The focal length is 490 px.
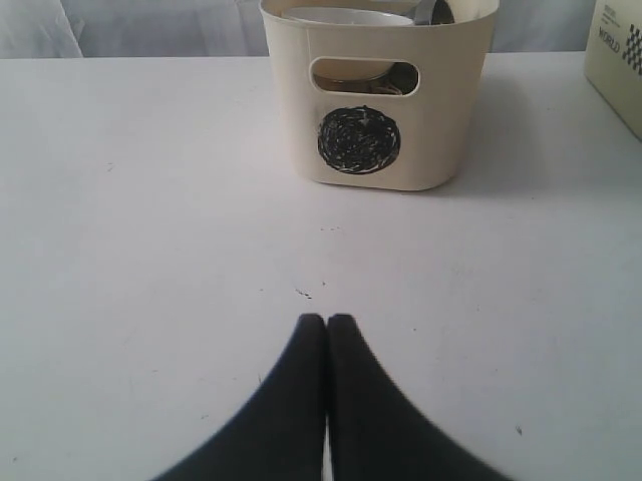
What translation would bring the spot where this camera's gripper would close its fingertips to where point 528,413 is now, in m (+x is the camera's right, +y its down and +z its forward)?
(0.108, 0.071, 0.142)

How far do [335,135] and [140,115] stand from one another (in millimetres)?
277

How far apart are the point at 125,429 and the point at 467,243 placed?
255mm

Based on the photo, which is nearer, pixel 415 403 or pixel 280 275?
pixel 415 403

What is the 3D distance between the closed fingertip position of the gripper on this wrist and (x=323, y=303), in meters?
0.209

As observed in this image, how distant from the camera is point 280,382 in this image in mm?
85

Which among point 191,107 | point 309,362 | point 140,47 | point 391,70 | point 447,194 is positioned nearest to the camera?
point 309,362

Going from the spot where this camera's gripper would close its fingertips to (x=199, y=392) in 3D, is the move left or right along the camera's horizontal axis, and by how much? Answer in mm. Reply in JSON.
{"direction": "left", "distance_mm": 69}

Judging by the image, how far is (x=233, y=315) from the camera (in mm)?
323

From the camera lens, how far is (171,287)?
1.133ft

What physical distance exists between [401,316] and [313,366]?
9.26 inches

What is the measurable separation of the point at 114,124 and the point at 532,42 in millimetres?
557

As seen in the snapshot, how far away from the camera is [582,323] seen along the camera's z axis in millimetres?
306

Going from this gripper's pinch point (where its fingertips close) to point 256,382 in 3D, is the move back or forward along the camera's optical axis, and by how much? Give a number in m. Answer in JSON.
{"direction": "forward", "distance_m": 0.163}

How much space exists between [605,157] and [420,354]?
0.288 m

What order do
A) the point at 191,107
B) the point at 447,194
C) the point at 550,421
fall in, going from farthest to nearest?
the point at 191,107
the point at 447,194
the point at 550,421

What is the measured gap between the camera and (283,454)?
0.064 m

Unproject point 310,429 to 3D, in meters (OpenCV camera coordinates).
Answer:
(-0.001, 0.030, 0.071)

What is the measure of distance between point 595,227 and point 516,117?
0.182 m

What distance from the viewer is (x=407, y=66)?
36.7cm

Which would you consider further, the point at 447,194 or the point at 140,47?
the point at 140,47

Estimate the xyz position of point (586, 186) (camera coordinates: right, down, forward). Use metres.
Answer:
(0.224, -0.026, 0.419)

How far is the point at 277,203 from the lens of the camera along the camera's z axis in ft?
1.371

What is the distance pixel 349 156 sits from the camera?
40.3 centimetres

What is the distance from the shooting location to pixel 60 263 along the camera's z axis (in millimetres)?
371

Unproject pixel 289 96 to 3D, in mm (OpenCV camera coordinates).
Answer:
(-23, -95, 384)

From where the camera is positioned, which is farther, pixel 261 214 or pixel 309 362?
pixel 261 214
